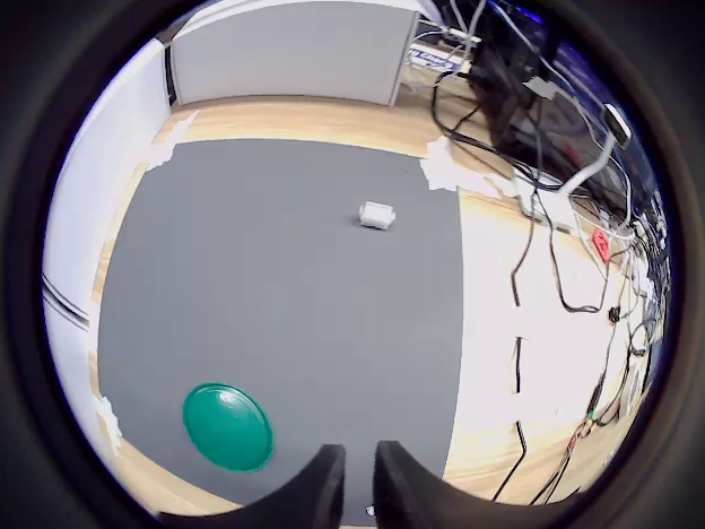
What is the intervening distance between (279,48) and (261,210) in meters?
0.216

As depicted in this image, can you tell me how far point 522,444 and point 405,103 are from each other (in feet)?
1.484

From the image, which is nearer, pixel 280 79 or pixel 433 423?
pixel 433 423

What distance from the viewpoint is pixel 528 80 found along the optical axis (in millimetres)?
230

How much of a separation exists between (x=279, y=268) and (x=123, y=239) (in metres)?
0.211

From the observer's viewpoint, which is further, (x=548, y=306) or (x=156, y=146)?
(x=156, y=146)

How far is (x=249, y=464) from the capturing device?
0.643 feet

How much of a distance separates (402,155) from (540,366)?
0.915ft

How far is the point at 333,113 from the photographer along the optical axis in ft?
1.172

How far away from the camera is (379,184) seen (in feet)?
1.036

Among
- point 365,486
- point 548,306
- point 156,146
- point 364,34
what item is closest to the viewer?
point 365,486

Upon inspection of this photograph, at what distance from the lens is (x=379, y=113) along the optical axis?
0.366m

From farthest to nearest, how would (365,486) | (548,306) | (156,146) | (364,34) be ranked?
(156,146) → (548,306) → (364,34) → (365,486)

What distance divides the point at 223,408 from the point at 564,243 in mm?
426

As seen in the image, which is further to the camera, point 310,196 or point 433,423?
point 310,196

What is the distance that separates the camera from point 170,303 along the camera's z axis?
246 millimetres

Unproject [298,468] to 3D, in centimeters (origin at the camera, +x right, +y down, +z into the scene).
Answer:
(-4.5, 16.7, 20.5)

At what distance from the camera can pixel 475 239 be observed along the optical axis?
0.997ft

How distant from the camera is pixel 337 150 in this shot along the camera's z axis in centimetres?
32.9

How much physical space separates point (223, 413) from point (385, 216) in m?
0.224

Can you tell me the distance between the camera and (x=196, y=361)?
0.755 ft

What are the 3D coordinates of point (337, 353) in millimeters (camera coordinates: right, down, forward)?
(-12, 70, 248)

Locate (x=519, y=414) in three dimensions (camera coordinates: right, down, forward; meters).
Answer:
(0.165, 0.147, 0.235)
